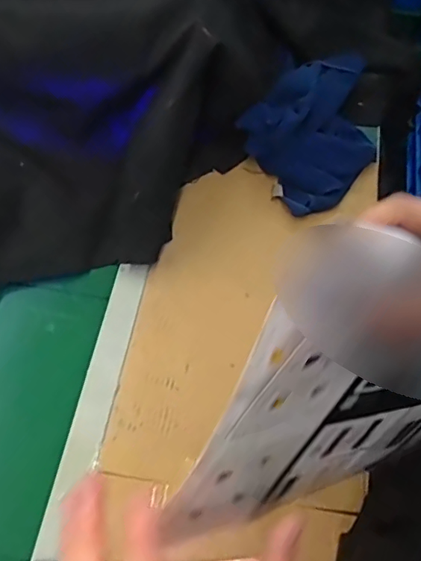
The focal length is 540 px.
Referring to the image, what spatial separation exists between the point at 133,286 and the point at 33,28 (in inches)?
13.40

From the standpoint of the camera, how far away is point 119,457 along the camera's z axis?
628 millimetres

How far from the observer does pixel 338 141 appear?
775 millimetres

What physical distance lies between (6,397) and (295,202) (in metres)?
0.446

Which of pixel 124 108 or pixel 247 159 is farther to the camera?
pixel 247 159

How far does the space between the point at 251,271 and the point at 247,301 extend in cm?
4.5

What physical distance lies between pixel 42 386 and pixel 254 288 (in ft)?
0.949

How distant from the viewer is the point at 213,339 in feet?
2.260

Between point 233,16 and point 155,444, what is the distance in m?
0.532

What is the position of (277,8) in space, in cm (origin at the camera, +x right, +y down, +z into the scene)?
(9.6, -39.3, 74.7)

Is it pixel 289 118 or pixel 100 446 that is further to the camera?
pixel 289 118

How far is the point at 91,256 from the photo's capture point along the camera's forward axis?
0.728 m

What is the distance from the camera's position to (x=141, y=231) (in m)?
0.720

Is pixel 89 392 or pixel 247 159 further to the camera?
pixel 247 159

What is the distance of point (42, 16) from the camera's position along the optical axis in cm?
63.9

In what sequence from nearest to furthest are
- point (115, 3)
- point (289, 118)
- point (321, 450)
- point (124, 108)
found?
point (321, 450) → point (115, 3) → point (124, 108) → point (289, 118)

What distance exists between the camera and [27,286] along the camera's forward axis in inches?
28.79

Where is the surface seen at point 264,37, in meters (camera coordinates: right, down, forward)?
(0.078, -0.348, 0.745)

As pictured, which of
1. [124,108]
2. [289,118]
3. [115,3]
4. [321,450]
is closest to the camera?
[321,450]

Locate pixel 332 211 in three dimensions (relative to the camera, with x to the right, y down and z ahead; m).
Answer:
(0.175, -0.100, 0.763)

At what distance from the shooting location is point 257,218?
76.3cm

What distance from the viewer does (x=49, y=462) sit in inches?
26.24

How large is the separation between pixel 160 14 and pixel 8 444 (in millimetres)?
522
